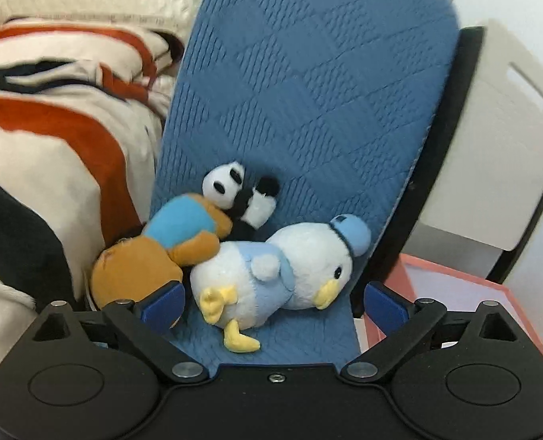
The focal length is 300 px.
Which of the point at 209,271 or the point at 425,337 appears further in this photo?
the point at 209,271

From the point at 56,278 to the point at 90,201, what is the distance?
10.3 cm

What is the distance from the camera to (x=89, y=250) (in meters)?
0.32

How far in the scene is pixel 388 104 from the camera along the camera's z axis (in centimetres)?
36.4

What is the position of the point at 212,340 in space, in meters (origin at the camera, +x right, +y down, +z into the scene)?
(-0.077, 0.155, 0.357)

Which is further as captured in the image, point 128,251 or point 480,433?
point 128,251

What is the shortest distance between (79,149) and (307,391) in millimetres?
374

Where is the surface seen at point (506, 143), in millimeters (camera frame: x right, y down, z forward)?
(344, -114, 326)

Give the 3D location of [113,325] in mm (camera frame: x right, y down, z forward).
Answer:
(-49, 33, 79)

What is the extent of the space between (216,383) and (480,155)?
1.447 ft

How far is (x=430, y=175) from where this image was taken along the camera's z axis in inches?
14.43

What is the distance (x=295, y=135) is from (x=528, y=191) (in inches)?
15.53

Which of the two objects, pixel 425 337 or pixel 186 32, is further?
pixel 186 32

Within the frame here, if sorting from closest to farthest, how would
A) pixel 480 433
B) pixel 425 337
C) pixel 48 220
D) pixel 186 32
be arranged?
1. pixel 480 433
2. pixel 425 337
3. pixel 48 220
4. pixel 186 32

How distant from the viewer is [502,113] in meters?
0.31

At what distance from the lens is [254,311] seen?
0.33 meters

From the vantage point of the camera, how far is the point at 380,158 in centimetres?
39.7

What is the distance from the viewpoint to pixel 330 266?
0.38 metres

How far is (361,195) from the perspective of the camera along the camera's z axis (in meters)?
0.43

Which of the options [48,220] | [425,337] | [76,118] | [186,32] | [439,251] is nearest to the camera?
[425,337]

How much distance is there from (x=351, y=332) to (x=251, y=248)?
21.3 cm

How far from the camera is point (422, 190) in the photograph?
38.0 centimetres

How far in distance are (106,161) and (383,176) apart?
1.259ft
